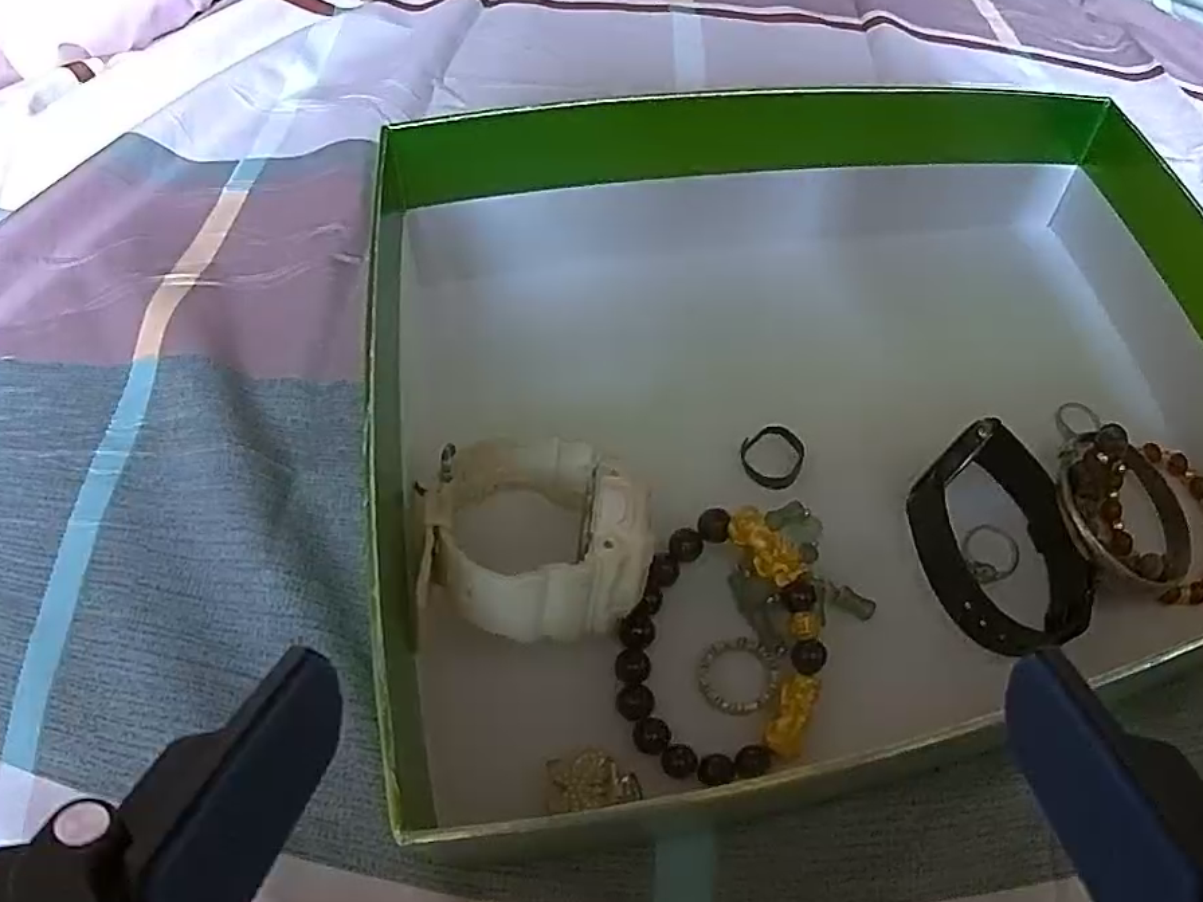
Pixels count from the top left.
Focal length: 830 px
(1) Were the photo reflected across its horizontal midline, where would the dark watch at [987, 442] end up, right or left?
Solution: right
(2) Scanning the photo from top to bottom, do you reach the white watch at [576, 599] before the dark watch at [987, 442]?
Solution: no
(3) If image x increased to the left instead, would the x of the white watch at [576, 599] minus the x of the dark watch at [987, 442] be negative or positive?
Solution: positive
